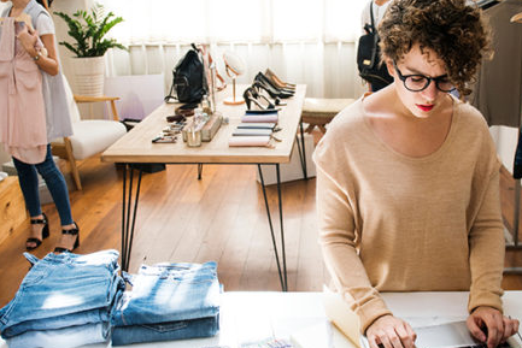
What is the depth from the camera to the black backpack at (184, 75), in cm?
362.7
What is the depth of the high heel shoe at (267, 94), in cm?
365.0
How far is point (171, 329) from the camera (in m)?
1.24
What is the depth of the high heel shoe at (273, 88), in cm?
377.3
